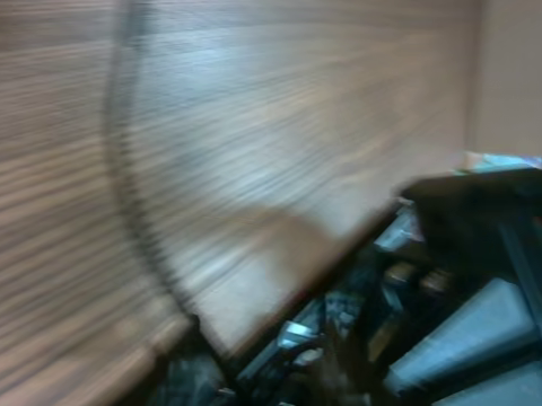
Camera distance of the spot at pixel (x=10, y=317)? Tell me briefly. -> 18.5 centimetres, roughly.
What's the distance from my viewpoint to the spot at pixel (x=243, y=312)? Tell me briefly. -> Around 33.0 centimetres.
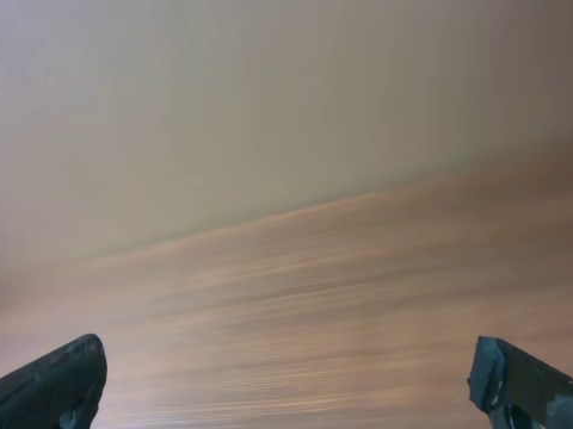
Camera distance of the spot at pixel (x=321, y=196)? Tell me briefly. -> 64.4 centimetres, roughly.
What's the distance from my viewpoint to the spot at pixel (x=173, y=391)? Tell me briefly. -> Around 37.1 centimetres.
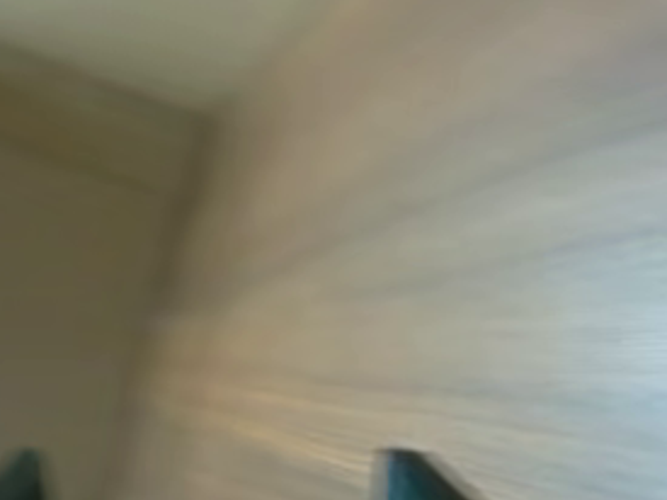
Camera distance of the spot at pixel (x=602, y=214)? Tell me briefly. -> 32.1 centimetres, roughly.
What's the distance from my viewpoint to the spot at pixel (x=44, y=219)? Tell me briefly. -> Around 91.8 centimetres.
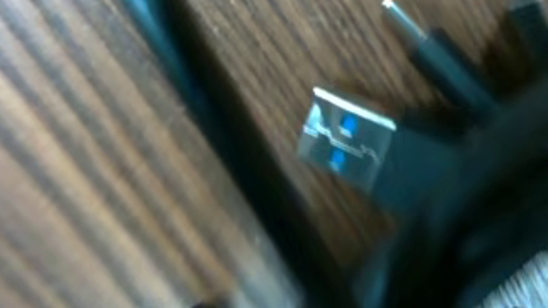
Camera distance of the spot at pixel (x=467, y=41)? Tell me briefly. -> 8.0 centimetres, roughly.
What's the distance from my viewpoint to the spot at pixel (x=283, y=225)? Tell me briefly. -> Around 9.3 centimetres.
